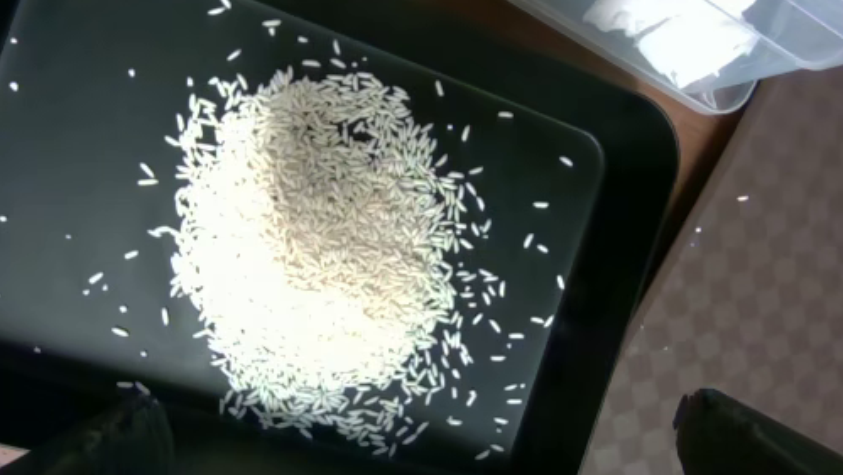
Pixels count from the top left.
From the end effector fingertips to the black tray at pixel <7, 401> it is 0.19 m.
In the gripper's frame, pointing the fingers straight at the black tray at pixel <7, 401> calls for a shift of 0.15 m left and 0.07 m down.
